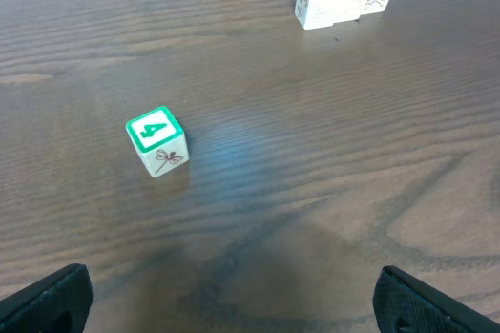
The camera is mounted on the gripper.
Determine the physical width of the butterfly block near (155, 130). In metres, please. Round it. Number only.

0.03

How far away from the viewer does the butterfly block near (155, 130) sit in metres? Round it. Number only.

0.20

